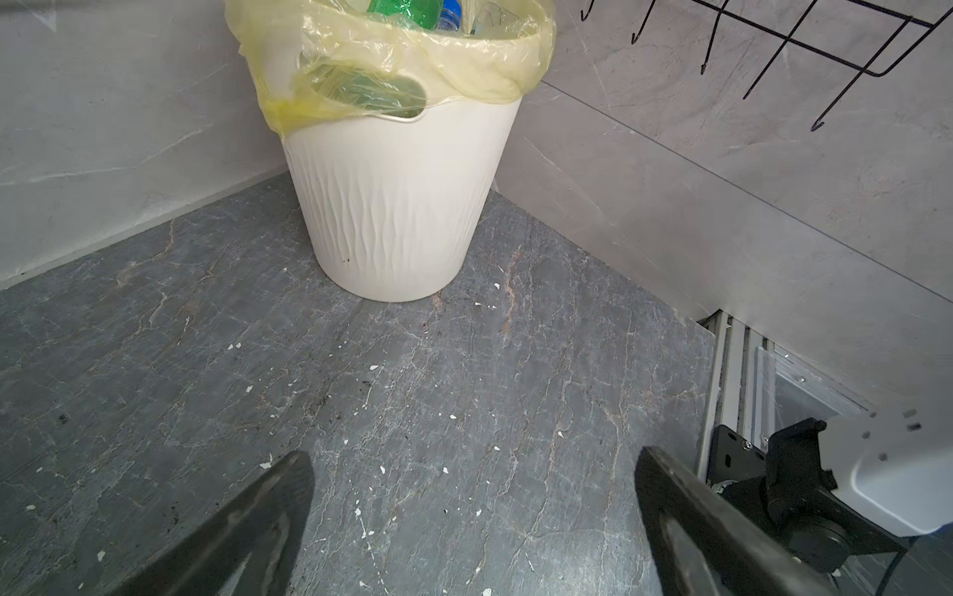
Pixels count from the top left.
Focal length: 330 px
How far must I push the gripper forward so the fingertips line up with the cream ribbed bin seen at <398, 207>? Report lengths in cm. Answer in JSON.
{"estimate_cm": 24.9}
Does the hand's line of travel pass the cream ribbed bin seen at <398, 207> at a distance of 3 cm or less? Answer in JSON.
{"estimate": false}
